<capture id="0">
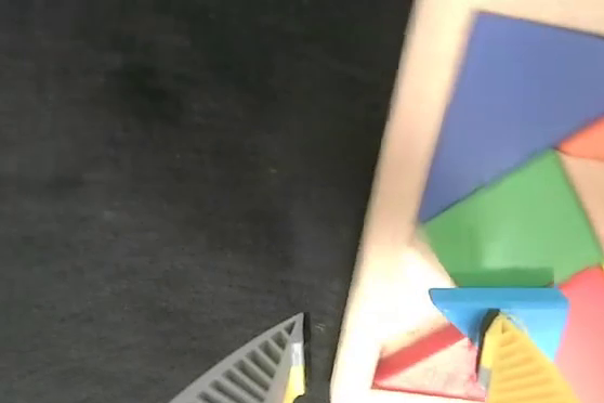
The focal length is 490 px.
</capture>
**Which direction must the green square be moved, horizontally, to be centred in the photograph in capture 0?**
left

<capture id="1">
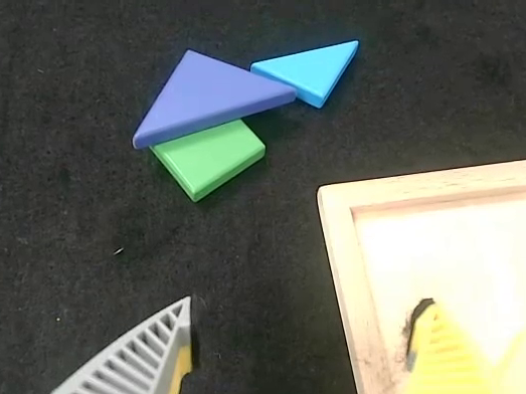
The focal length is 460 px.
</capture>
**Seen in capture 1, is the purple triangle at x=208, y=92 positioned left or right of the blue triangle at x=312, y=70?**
left

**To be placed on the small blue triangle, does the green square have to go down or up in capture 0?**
down

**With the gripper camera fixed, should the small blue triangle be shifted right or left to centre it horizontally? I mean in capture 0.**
left

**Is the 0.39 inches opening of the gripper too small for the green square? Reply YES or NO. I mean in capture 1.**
YES

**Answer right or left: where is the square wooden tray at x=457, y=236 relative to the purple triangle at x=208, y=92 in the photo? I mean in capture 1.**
right

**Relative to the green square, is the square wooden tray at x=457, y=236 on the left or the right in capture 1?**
right

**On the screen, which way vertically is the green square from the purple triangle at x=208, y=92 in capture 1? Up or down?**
down

